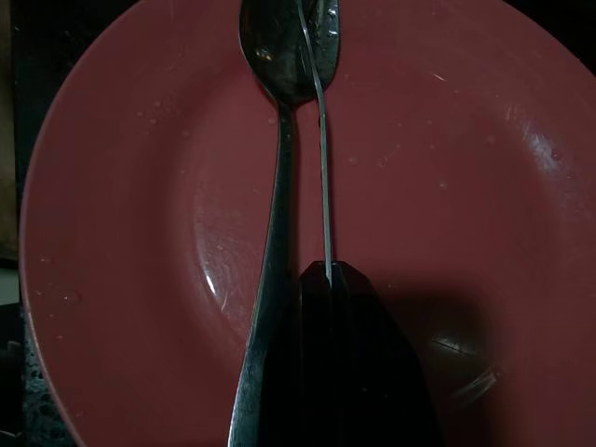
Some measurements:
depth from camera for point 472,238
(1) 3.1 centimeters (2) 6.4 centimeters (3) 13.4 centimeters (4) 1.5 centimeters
3
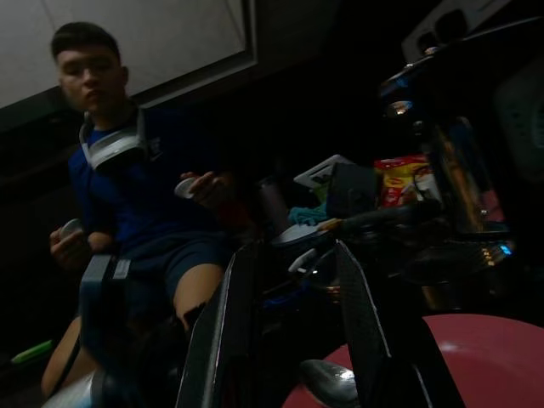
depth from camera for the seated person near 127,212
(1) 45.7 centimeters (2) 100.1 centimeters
2
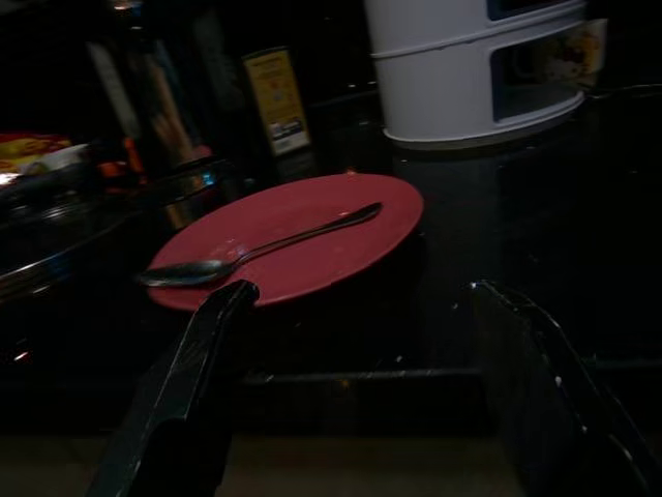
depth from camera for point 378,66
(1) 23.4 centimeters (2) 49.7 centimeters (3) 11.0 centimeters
2
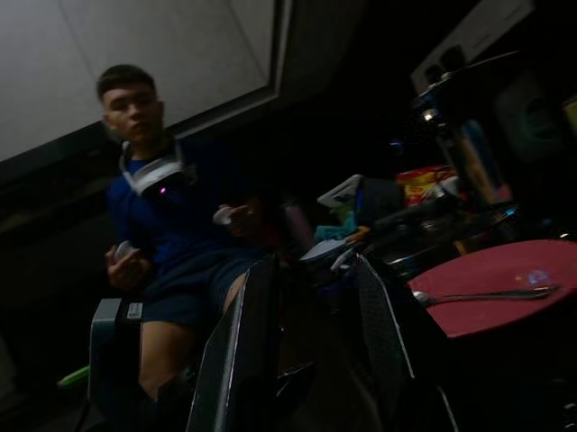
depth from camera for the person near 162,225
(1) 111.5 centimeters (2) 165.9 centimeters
1
